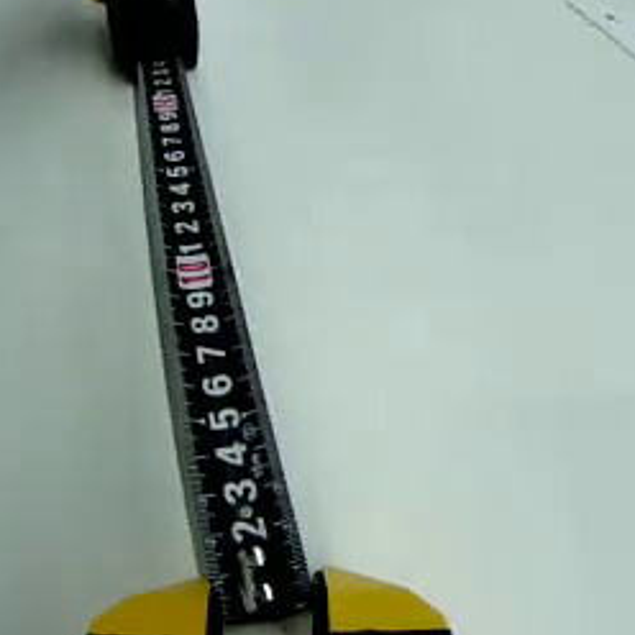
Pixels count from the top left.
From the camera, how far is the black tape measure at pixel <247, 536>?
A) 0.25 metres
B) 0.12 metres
B)
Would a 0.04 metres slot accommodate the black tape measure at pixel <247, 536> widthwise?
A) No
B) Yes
B)
